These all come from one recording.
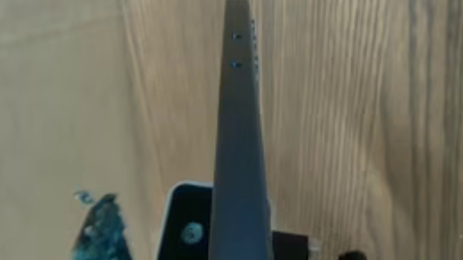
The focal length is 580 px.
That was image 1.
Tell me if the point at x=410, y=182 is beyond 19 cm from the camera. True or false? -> True
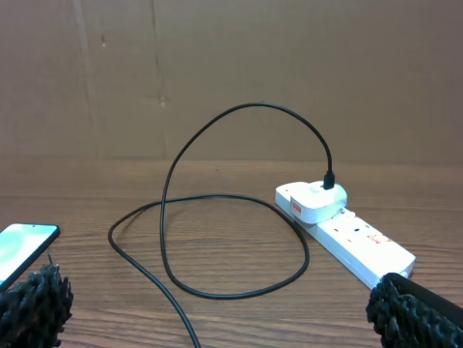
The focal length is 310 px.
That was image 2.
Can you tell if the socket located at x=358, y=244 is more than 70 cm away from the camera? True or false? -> False
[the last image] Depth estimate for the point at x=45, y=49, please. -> 57.3 cm
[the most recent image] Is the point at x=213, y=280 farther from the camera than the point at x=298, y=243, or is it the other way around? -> The point at x=298, y=243
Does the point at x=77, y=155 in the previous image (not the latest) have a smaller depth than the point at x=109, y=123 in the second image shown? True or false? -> True
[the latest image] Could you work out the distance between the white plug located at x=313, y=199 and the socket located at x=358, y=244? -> 7.4 cm
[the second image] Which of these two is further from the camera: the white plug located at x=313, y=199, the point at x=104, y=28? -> The point at x=104, y=28
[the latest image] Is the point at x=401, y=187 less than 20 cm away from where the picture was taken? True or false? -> False
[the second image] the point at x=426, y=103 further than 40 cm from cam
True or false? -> True
